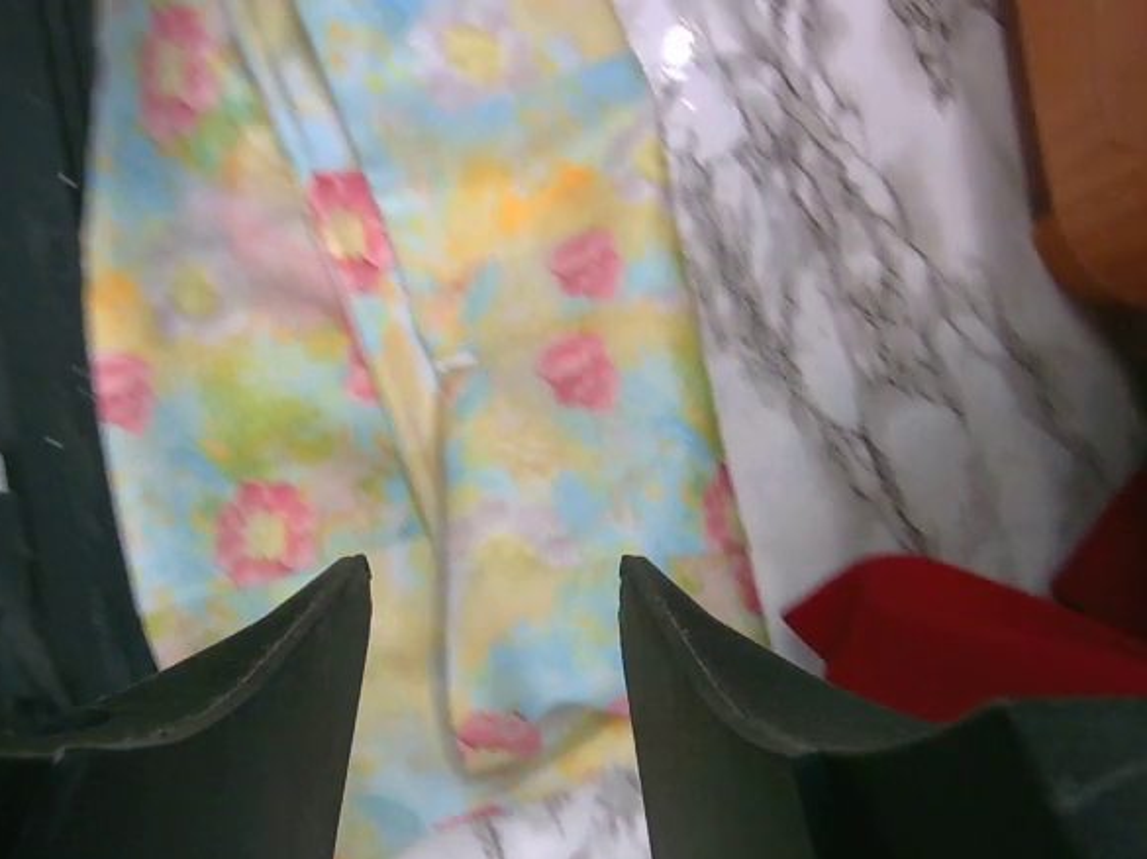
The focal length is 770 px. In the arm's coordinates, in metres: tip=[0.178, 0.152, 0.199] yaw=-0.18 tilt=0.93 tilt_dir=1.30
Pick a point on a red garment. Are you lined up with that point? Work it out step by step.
Red garment: at (918, 636)
Spot straight below the gripper: (464, 549)
Gap right in the picture ≈ 0.123 m
Gap up in the picture ≈ -0.022 m
Picture right, in the arm's axes = (cos(yaw), sin(yaw)) = (cos(-0.18), sin(-0.18)) = (0.984, -0.179)
Picture up, in the arm's axes = (-sin(yaw), cos(yaw)) = (0.179, 0.984)
Move = gap right × picture right + gap up × picture up = 0.123 × (0.984, -0.179) + (-0.022) × (0.179, 0.984) = (0.117, -0.044) m
Target = tip + move = (0.178, 0.152) + (0.117, -0.044) = (0.295, 0.108) m
Length of the move = √(0.117² + (-0.044)²) = 0.125 m
Lined up (within 0.02 m)? 0.125 ≥ 0.02, so no
